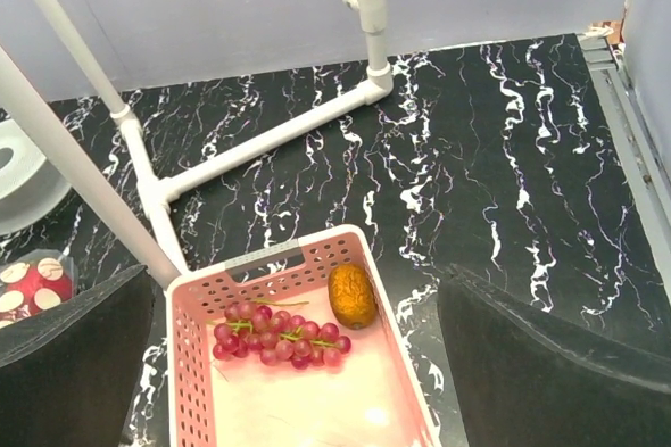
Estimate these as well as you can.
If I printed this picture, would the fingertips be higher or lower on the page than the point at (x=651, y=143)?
In the picture, the fingertips appear lower than the point at (x=651, y=143).
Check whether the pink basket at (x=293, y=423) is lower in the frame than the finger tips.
Yes.
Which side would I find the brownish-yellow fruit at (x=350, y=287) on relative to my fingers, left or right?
I'd say right.
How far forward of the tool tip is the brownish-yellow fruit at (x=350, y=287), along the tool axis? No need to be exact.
Around 17 cm to go.
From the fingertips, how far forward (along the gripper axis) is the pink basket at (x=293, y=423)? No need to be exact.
Something like 7 cm.
